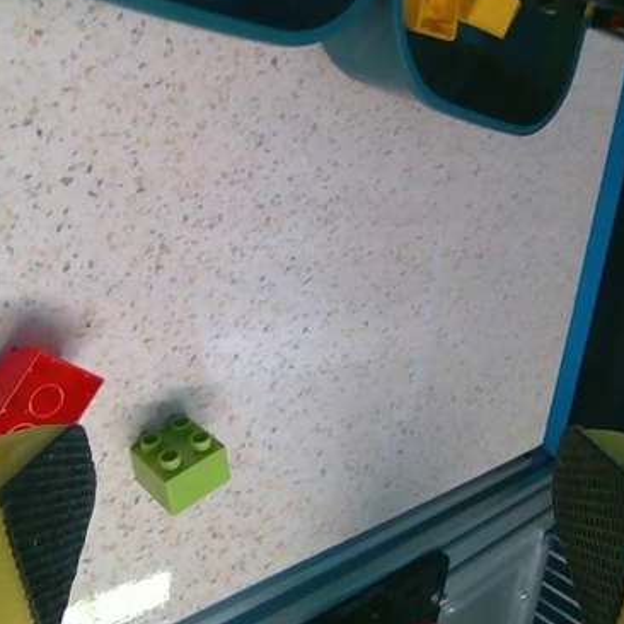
finger alignment to the green brick at pixel (179, 461) = 2.4 inches left, 5.9 inches down
forward end effector travel left to the red brick at pixel (24, 394) = 4.4 inches
the red brick at pixel (24, 394) left-right relation to gripper = Left
the green brick at pixel (179, 461) range from camera = 11.2 inches
